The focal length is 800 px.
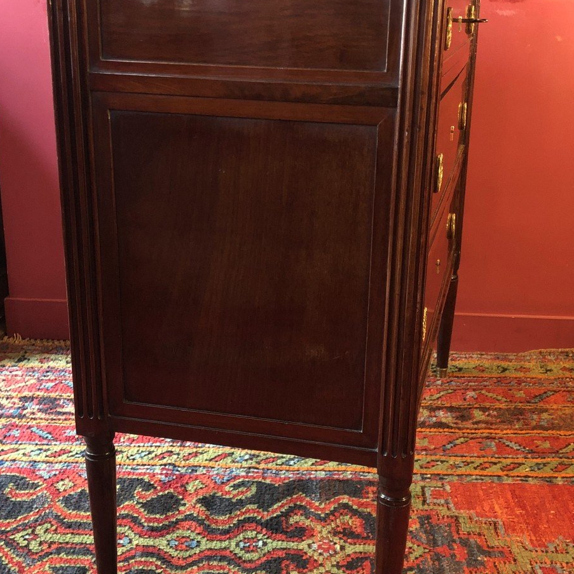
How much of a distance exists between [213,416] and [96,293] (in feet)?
0.99

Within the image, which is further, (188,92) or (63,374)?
(63,374)

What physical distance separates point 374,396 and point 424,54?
554 millimetres

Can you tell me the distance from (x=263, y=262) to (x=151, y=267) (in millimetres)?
200

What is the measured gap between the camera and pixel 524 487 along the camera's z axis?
1989 mm

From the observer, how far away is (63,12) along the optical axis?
1.24m

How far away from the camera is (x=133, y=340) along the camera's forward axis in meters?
1.42

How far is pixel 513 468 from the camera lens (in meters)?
2.08

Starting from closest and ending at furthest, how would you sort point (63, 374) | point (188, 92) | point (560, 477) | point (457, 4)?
point (188, 92) < point (457, 4) < point (560, 477) < point (63, 374)

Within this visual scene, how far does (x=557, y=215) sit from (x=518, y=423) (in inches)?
29.4

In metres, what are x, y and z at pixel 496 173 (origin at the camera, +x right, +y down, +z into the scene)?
(0.68, -0.37, 2.61)

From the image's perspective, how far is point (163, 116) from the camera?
4.18 feet

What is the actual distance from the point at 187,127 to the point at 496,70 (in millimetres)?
1533

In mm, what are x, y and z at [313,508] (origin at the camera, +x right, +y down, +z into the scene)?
(62, 527, 1901)

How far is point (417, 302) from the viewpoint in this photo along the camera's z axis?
1277mm

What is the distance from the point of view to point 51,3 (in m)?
1.24

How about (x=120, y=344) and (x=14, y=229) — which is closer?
(x=120, y=344)

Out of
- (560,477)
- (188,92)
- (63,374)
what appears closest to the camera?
(188,92)

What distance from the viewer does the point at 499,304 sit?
275cm

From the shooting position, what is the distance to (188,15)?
48.1 inches

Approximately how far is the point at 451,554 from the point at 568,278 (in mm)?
1294

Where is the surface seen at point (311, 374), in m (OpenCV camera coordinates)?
(0.04, 0.15, 1.36)

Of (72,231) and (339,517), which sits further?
(339,517)
